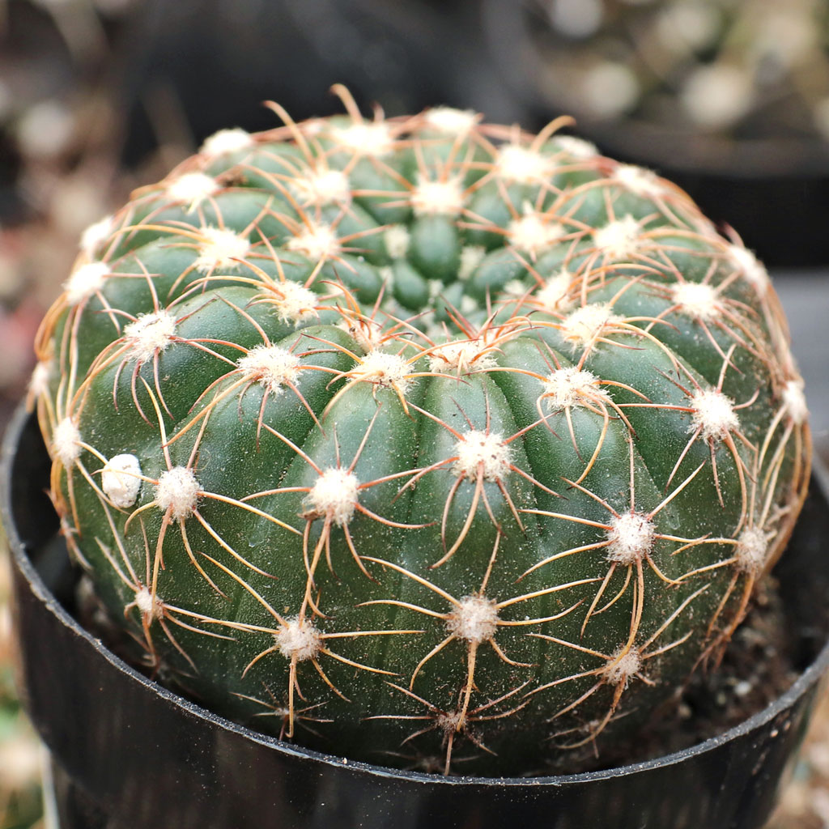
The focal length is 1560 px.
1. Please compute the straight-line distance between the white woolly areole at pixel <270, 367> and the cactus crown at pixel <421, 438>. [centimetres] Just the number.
1.8
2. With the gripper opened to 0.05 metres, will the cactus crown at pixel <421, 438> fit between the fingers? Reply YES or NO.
NO
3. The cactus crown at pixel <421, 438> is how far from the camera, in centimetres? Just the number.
16.9
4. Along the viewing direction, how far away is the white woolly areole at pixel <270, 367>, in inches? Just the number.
6.7
